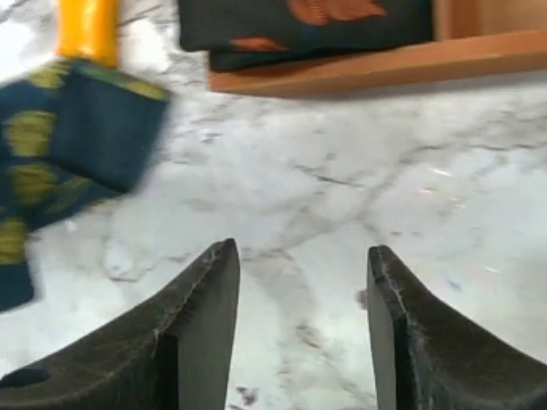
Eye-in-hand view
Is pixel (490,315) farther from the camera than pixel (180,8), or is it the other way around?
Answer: pixel (490,315)
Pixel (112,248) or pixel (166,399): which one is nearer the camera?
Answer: pixel (166,399)
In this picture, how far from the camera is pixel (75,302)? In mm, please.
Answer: about 345mm
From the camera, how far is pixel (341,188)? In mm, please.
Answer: about 257mm
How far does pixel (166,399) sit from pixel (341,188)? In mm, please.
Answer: about 178mm
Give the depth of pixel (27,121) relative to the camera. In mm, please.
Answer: about 255mm
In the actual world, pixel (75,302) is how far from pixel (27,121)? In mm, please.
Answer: about 124mm
